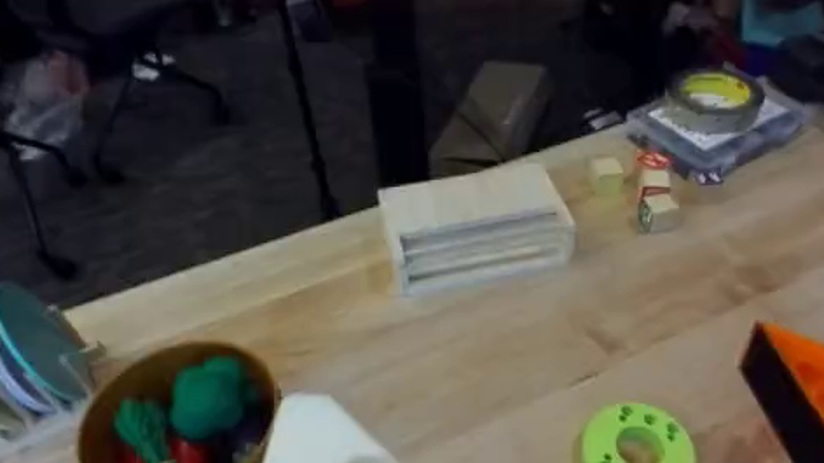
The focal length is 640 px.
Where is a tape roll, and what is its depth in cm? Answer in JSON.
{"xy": [713, 96], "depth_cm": 79.6}
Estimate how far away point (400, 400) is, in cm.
57.1
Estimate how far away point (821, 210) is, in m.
0.72
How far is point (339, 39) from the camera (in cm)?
275.6
